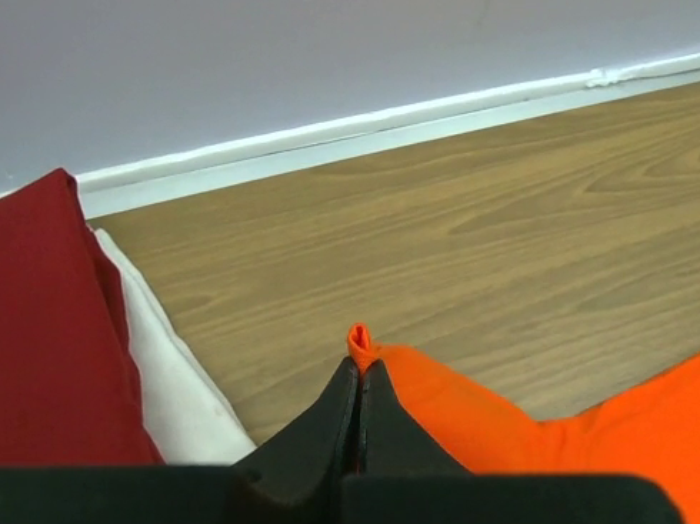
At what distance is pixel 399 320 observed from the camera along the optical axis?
1.046 ft

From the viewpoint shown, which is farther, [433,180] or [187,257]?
[433,180]

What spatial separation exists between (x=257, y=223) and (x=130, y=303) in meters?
0.089

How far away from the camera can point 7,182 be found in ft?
1.177

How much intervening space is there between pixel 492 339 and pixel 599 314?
6.8 centimetres

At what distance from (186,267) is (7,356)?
0.349 feet

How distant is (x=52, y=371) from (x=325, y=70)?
0.225 m

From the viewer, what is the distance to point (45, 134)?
0.337 m

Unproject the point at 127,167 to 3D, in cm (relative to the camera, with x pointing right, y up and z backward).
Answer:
(-14.1, 5.9, -36.8)

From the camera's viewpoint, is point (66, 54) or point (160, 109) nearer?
point (66, 54)

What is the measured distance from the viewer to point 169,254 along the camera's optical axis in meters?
0.337

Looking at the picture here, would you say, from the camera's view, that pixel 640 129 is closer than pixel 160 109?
No

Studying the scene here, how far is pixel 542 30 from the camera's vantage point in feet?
1.213

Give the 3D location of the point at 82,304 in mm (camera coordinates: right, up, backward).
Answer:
(-122, -20, -262)

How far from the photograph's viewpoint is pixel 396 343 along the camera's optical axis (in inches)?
12.30

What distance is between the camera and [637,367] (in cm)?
30.6

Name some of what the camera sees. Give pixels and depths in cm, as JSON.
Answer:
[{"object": "small orange nub", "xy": [359, 337], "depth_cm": 15.5}]

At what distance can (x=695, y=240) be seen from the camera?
345mm
